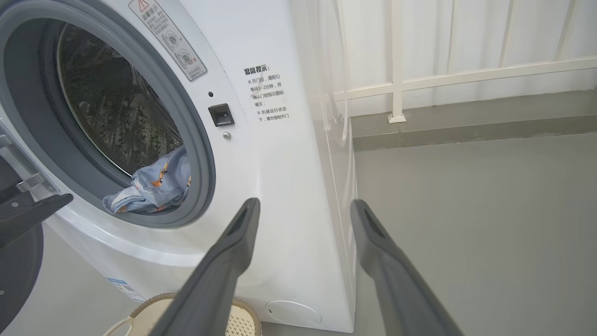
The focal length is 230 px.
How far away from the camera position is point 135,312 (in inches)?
16.81

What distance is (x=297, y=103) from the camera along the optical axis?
19.0cm

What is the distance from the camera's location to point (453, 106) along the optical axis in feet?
3.230

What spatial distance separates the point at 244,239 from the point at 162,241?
1.346ft

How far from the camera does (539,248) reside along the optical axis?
0.472 metres

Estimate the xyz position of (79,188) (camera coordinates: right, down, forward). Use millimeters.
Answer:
(-372, 36, 367)

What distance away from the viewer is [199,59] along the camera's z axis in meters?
0.205

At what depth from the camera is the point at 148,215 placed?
1.213ft

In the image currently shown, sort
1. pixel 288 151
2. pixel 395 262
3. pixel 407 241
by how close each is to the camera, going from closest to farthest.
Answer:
pixel 395 262, pixel 288 151, pixel 407 241

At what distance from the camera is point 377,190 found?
2.500 feet

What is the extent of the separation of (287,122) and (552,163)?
0.909 metres

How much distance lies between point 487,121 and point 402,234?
0.595m

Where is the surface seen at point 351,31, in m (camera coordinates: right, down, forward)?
(0.187, -0.493, 0.825)

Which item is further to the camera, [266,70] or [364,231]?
[266,70]

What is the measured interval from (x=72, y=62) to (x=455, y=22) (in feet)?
3.472

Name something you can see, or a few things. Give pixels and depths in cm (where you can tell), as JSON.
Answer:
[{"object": "washing machine door", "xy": [17, 275]}, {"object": "white railing", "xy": [466, 74], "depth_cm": 82.4}]

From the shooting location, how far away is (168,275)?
1.400 ft
